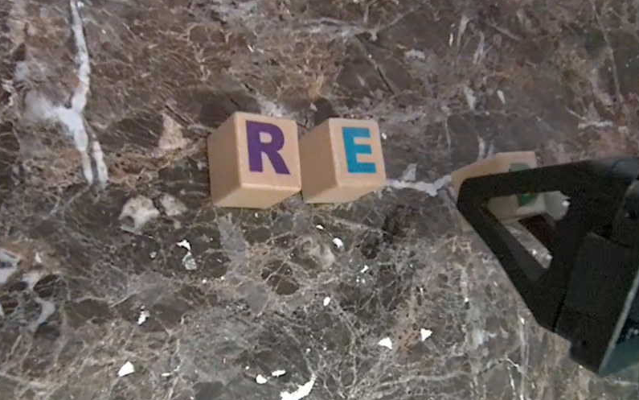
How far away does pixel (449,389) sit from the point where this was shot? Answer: around 0.291 metres
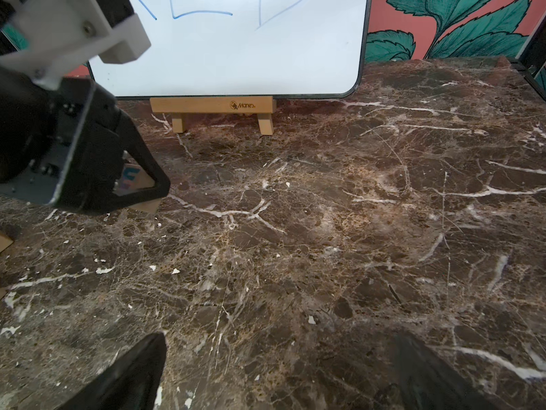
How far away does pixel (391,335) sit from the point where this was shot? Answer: around 0.186 metres
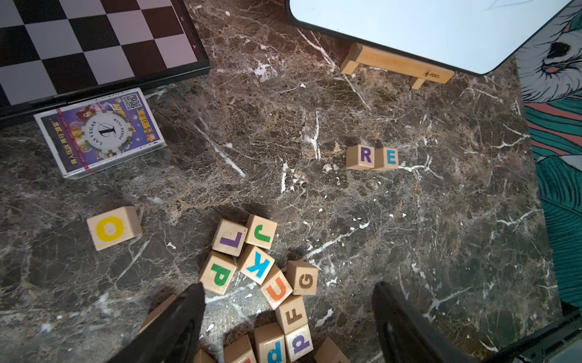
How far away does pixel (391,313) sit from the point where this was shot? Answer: around 0.079 metres
